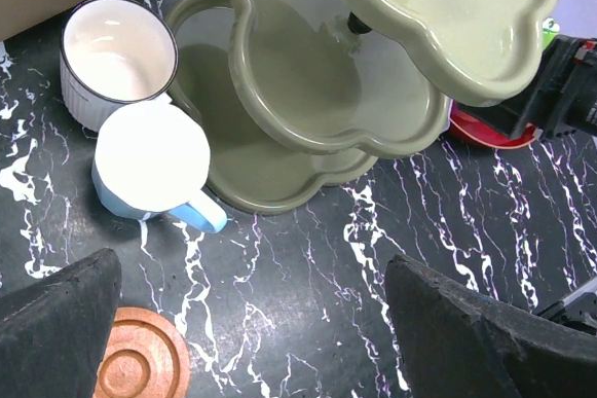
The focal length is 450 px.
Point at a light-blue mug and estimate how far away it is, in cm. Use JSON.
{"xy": [152, 154], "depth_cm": 32.1}
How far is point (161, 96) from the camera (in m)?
0.353
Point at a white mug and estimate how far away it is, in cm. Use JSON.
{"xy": [119, 49], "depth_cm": 35.3}
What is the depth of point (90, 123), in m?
0.386
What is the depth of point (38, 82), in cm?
40.2
